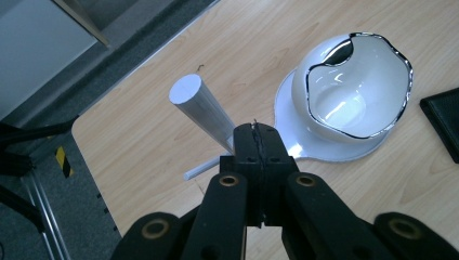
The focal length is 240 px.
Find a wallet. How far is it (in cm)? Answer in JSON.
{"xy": [438, 105], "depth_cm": 30.9}
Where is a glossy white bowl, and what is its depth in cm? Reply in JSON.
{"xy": [353, 83], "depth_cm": 34.0}
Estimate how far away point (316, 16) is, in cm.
41.1
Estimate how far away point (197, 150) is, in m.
0.38
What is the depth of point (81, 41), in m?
1.17
